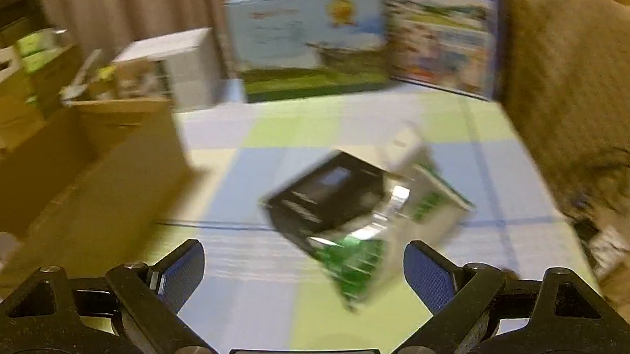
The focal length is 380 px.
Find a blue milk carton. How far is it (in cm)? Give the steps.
Pixel: (304, 38)
Edge pixels: (232, 45), (385, 30)
Size in pixels = sqrt((385 - 232)^2 + (45 - 30)^2) = 154 px
Actual size ≈ 27.6 cm
Distance = focal length * actual size / size in pixels = 380 * 27.6 / 154 = 68.1 cm
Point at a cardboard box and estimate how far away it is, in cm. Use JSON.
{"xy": [80, 194], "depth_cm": 33.8}
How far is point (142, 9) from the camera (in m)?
1.603
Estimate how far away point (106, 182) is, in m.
0.375
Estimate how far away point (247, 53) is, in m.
0.674
